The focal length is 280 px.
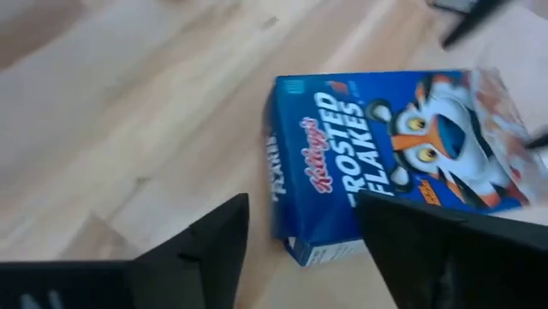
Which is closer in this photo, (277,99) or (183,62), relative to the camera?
(277,99)

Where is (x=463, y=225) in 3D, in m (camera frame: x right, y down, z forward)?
(0.042, 0.015, 0.062)

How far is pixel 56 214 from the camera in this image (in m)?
0.122

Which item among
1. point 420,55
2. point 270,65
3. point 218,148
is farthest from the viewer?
point 420,55

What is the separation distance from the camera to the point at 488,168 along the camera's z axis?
0.124 meters

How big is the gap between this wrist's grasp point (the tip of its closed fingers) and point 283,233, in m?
0.019

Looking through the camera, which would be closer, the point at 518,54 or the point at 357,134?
the point at 357,134

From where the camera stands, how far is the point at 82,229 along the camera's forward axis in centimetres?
12.2

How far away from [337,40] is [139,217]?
155 mm

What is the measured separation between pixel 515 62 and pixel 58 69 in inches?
11.56

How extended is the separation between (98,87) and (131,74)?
0.018 meters

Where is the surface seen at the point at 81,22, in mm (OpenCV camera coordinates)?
(-111, -77, 157)

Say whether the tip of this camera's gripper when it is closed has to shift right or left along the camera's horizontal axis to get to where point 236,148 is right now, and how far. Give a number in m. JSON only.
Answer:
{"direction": "left", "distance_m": 0.031}

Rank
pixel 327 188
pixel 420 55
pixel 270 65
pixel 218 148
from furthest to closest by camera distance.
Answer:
pixel 420 55 → pixel 270 65 → pixel 218 148 → pixel 327 188

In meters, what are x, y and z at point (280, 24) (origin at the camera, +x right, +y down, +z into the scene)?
(0.003, -0.085, 0.178)

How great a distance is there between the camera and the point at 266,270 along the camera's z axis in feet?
0.418

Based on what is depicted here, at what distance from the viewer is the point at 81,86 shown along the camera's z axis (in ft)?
0.472

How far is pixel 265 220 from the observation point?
13.5cm

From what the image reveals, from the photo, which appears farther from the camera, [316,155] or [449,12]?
[449,12]

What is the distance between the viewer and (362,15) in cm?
19.1

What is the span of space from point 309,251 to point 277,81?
0.250 ft

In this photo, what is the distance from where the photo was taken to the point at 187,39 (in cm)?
16.3

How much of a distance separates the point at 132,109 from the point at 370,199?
12.5cm

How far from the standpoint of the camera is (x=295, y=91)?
0.423 ft

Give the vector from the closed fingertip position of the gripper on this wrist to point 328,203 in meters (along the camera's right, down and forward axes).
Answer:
(0.010, -0.001, 0.000)

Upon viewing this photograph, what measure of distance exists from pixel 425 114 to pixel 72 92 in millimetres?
178

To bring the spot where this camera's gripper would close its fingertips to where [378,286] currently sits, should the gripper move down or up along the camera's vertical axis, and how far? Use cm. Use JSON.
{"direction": "down", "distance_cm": 4.3}
